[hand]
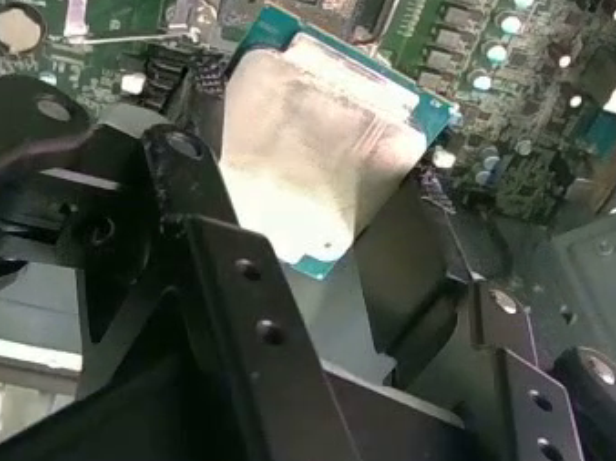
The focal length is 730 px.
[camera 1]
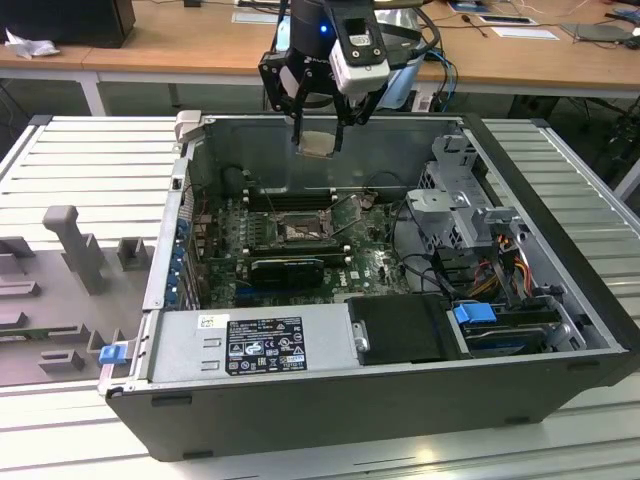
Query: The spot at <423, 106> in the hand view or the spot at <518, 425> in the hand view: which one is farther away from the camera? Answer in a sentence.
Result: Seen from the camera, of the spot at <423, 106> in the hand view and the spot at <518, 425> in the hand view the further one is the spot at <423, 106> in the hand view.
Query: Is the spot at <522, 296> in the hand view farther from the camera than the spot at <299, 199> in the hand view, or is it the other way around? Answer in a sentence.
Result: Checking the spot at <522, 296> in the hand view against the spot at <299, 199> in the hand view, the farther from the camera turns out to be the spot at <522, 296> in the hand view.
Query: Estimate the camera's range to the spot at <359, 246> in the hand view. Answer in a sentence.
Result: In camera coordinates, the spot at <359, 246> in the hand view has a depth of 15.8 centimeters.
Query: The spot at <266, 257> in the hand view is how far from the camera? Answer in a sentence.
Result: The spot at <266, 257> in the hand view is at a depth of 9.1 centimeters.
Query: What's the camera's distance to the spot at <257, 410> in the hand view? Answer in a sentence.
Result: The scene depth at the spot at <257, 410> in the hand view is 6.8 centimeters.
